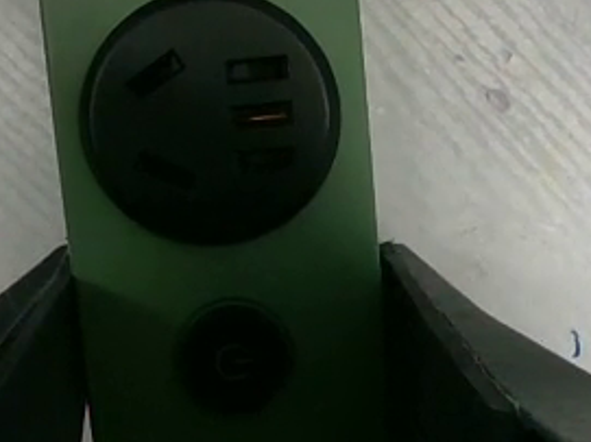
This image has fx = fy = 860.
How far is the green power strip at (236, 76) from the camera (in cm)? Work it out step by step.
True span ≈ 4.4 cm
Edge pixels: (54, 92), (362, 66)
Span in pixels = √((362 - 54)² + (92 - 66)²) = 309 px
Depth = focal length × true span / span in pixels = 860 × 4.4 / 309 = 12.2 cm
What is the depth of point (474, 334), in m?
0.102
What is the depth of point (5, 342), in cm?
9.9
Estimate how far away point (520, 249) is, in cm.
15.3
